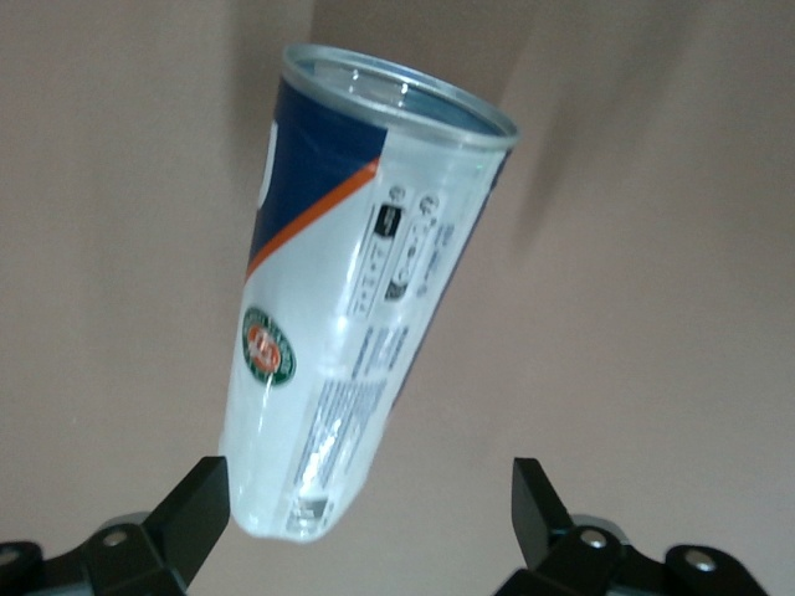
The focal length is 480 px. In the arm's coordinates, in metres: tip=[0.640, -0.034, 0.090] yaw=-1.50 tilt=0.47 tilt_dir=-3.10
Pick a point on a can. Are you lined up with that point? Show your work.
Can: pixel (385, 162)
Going straight down, the gripper lands at: (375, 426)
Error right in the image ≈ 0.008 m
Error up in the image ≈ 0.105 m
Image right, in the arm's axes = (cos(yaw), sin(yaw)) = (cos(-1.50), sin(-1.50)) = (0.071, -0.997)
Image up, in the arm's axes = (-sin(yaw), cos(yaw)) = (0.997, 0.071)
Move = error right × image right + error up × image up = 0.008 × (0.071, -0.997) + 0.105 × (0.997, 0.071) = (0.105, -0.001) m
Target = tip + move = (0.640, -0.034) + (0.105, -0.001) = (0.745, -0.035) m
Length of the move = √(0.105² + (-0.001)²) = 0.105 m
Lined up (within 0.02 m)? 0.105 ≥ 0.02, so no
